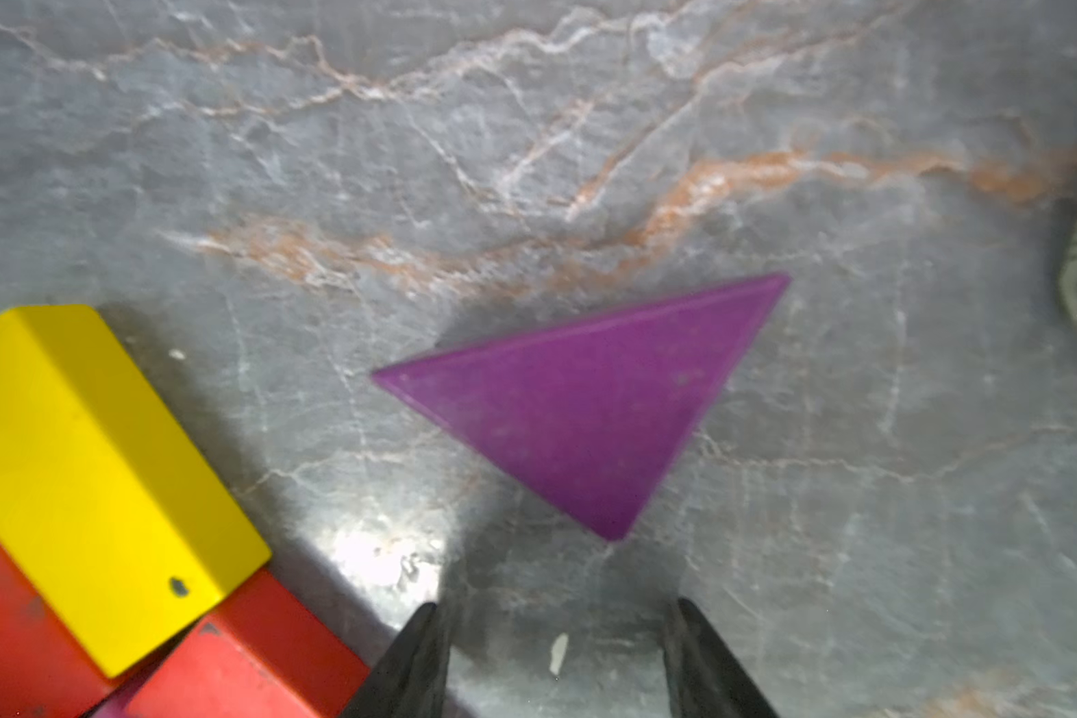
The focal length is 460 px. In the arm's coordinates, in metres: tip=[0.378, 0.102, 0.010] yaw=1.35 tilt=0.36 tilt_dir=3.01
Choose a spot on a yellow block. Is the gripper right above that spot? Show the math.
Yellow block: pixel (55, 438)
Going straight down, the gripper lands at: (558, 615)
Offset right in the picture ≈ -0.091 m
Offset up in the picture ≈ 0.038 m
Picture right, in the arm's axes = (cos(yaw), sin(yaw)) = (cos(1.35), sin(1.35)) = (0.219, 0.976)
Picture up, in the arm's axes = (-sin(yaw), cos(yaw)) = (-0.976, 0.219)
Move = offset right · picture right + offset up · picture up = -0.091 · (0.219, 0.976) + 0.038 · (-0.976, 0.219) = (-0.057, -0.080) m
Target = tip + move = (0.378, 0.102) + (-0.057, -0.080) = (0.321, 0.022) m
Length of the move = √((-0.057)² + (-0.080)²) = 0.098 m
Lined up (within 0.02 m)? 0.098 ≥ 0.02, so no
